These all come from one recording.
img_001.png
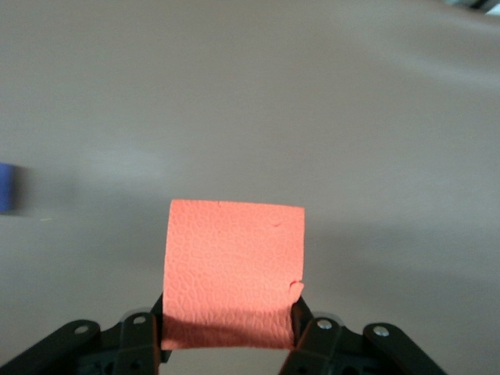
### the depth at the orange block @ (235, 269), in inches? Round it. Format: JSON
{"value_in": 5}

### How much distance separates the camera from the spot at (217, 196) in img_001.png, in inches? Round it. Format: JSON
{"value_in": 14}

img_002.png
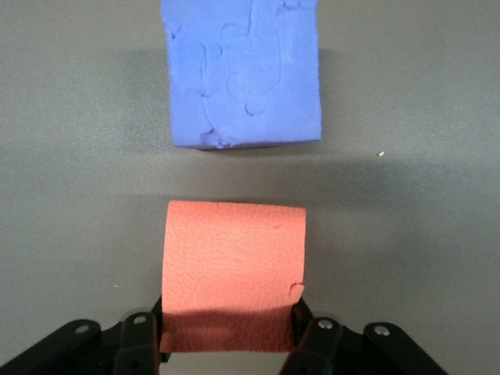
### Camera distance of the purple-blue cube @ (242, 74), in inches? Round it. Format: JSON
{"value_in": 5}

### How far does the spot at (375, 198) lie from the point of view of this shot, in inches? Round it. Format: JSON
{"value_in": 7}

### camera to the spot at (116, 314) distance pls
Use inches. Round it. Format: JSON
{"value_in": 8}

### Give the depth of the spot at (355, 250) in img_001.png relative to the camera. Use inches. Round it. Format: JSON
{"value_in": 13}

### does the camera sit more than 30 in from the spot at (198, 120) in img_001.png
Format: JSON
{"value": false}

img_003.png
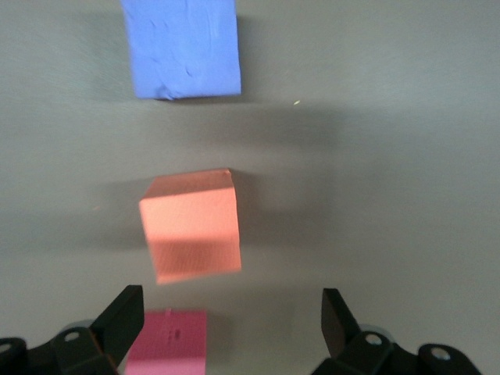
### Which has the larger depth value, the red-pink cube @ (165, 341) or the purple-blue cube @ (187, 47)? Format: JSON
{"value": "red-pink cube"}

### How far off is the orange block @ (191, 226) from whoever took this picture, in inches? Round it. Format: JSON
{"value_in": 8}

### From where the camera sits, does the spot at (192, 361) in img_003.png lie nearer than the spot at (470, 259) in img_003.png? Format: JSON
{"value": true}

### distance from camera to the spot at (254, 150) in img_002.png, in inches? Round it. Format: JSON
{"value_in": 7}

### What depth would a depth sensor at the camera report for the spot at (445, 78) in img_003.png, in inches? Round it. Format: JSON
{"value_in": 10}

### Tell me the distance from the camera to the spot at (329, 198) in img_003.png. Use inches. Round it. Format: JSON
{"value_in": 11}

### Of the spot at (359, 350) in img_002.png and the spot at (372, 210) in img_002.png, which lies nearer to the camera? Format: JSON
{"value": "spot at (359, 350) in img_002.png"}

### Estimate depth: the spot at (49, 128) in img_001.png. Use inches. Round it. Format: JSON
{"value_in": 14}

